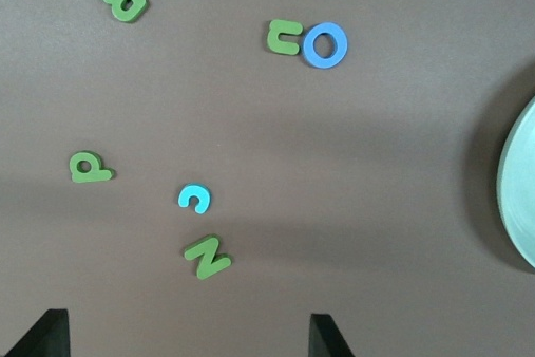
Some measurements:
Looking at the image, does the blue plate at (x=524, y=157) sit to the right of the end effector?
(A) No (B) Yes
(B) Yes
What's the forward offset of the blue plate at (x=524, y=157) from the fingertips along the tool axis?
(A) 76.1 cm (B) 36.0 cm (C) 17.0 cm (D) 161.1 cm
(C) 17.0 cm
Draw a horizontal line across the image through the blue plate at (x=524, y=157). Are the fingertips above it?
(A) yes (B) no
(B) no
